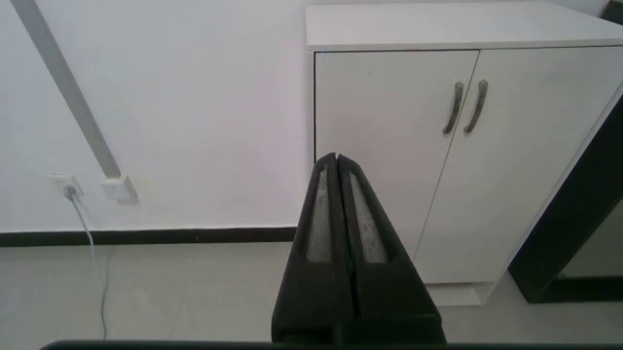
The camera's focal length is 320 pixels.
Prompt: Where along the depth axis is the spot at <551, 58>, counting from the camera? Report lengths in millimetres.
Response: roughly 462 millimetres

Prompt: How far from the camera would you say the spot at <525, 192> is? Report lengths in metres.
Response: roughly 0.628 metres

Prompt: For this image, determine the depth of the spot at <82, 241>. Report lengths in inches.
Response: roughly 42.8 inches

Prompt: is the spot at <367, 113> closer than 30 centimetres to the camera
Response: no

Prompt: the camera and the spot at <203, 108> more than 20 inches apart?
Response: yes

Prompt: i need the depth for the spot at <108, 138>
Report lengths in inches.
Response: roughly 33.0 inches

